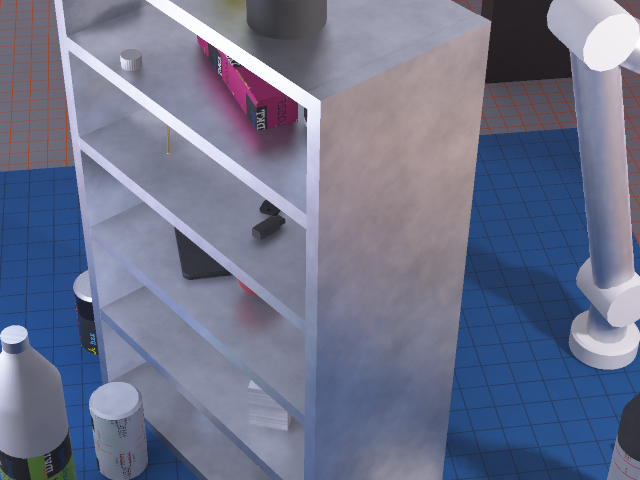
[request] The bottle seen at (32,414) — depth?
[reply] 5.0 feet
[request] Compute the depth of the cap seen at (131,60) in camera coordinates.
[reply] 4.8 feet
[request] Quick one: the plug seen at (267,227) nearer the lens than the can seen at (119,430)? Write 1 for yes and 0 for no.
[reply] 1
